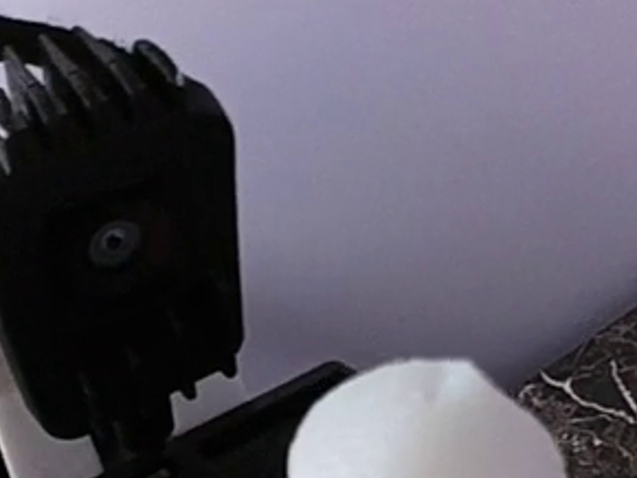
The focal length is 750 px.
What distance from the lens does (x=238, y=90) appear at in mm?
614

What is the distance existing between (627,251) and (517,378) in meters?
0.169

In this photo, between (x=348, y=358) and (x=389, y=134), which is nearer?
(x=389, y=134)

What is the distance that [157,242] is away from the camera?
0.322 ft

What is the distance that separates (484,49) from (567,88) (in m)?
0.090

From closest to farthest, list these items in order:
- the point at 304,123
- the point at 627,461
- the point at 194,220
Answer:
the point at 194,220, the point at 627,461, the point at 304,123

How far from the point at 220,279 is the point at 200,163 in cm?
1.9

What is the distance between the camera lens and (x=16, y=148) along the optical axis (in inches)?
3.23

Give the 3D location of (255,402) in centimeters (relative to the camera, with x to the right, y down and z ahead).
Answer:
(-1.4, 3.4, 15.6)

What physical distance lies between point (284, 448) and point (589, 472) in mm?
460

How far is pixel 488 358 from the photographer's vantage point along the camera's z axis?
70.6 cm

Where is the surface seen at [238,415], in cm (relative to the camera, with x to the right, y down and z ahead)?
(-1.7, 3.6, 15.2)

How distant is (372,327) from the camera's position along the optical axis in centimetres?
68.2

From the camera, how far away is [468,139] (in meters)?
0.653

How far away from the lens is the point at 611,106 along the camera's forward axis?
667 millimetres

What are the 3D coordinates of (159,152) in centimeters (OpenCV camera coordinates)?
(-2.0, -1.1, 9.1)

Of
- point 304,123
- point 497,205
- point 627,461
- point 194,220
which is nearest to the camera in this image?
point 194,220

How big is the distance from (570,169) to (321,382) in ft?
1.878

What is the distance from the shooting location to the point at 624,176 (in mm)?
685

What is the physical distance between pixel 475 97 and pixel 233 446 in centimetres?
54.8

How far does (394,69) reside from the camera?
62.8 cm

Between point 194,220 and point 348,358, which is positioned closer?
point 194,220

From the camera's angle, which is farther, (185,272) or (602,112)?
(602,112)
